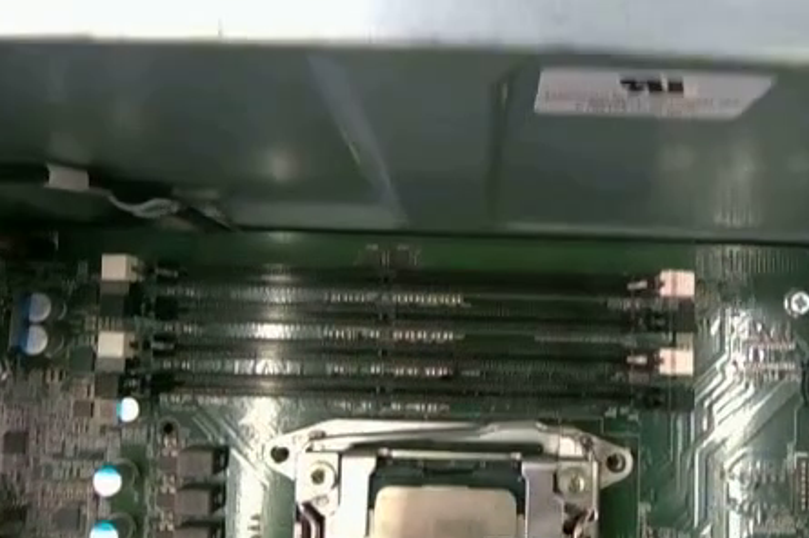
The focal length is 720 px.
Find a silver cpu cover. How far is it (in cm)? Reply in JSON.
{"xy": [400, 500], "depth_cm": 19.4}
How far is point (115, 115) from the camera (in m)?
0.123
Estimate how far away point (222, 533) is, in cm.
19.9
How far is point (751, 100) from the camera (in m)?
0.098
